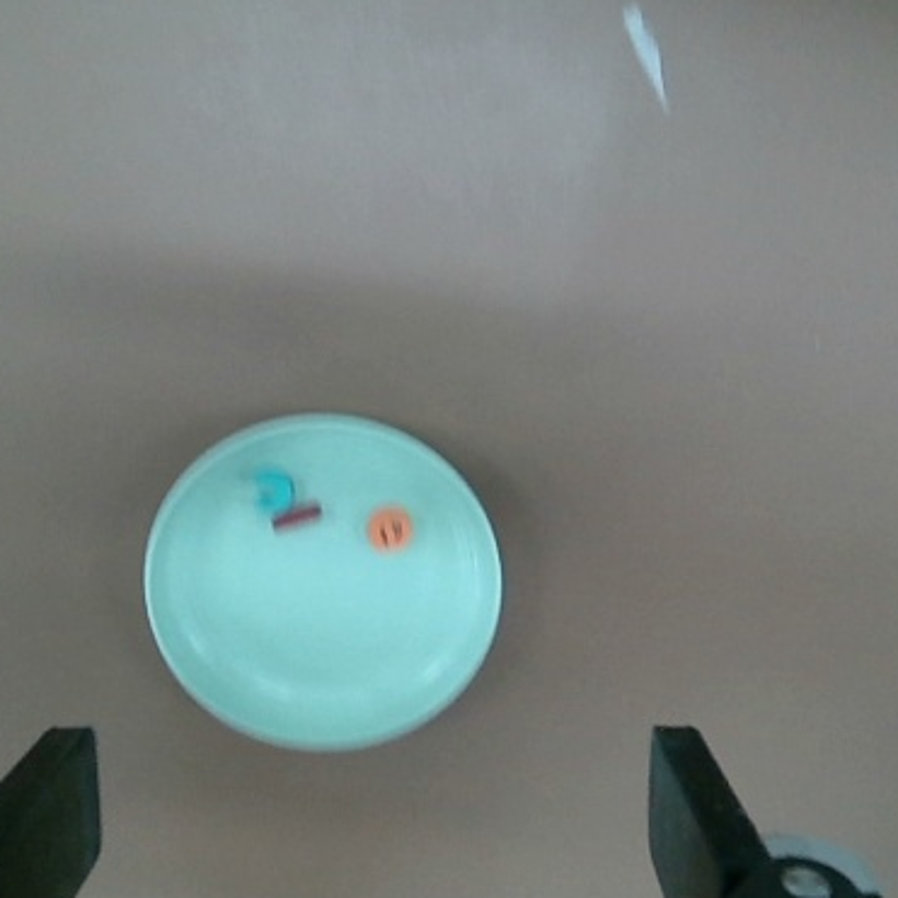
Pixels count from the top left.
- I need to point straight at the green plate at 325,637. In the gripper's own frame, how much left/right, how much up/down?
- Left: 5.5cm; down: 11.5cm.
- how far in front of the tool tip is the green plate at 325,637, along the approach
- 37.9cm.
